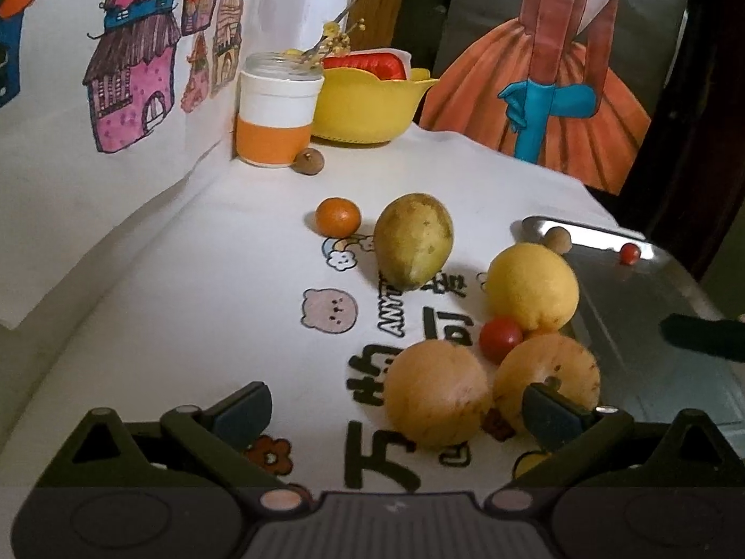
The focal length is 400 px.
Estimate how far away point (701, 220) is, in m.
0.765
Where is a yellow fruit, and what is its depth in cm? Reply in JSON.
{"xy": [532, 286], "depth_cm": 21.4}
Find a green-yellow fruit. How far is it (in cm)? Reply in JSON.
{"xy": [415, 241], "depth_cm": 23.1}
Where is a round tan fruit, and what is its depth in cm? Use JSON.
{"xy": [436, 392], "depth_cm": 14.8}
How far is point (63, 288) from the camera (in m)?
0.144
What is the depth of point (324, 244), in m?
0.276
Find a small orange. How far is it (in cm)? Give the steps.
Location: (338, 215)
Opposite edges: (316, 210), (359, 227)
Size in pixels = √((359 - 316)² + (227 - 210)²) = 46 px
True size ≈ 3.4 cm
Distance = focal length · true size / size in pixels = 400 · 3.4 / 46 = 29.6 cm
